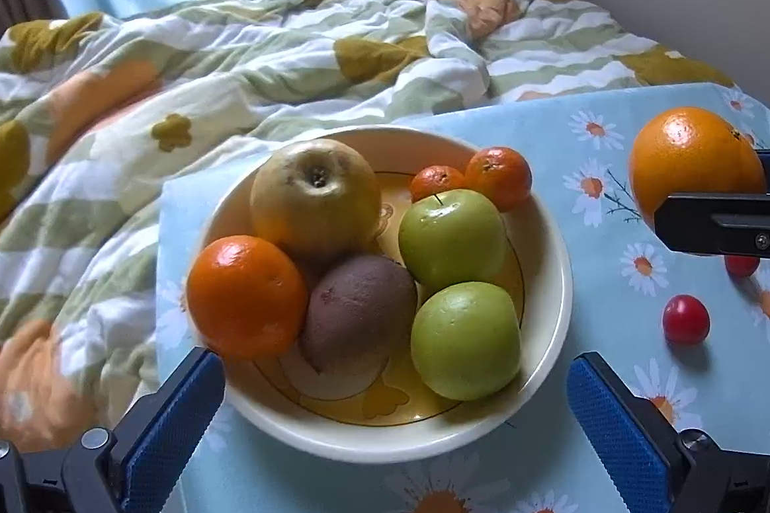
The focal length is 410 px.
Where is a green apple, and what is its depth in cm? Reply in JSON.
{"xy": [464, 331], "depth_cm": 15.6}
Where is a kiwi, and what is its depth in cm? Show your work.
Location: (361, 307)
Edges: (344, 374), (375, 255)
Size in pixels = √((375 − 344)² + (374 − 255)²) = 123 px
Actual size ≈ 5.8 cm
Distance from the camera = focal length × actual size / size in pixels = 410 × 5.8 / 123 = 19.3 cm
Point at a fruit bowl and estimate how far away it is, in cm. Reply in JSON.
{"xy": [372, 417], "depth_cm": 17.9}
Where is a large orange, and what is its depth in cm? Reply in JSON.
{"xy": [247, 295], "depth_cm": 16.1}
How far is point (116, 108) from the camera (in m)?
0.577
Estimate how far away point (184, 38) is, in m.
0.656
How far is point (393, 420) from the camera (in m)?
0.179
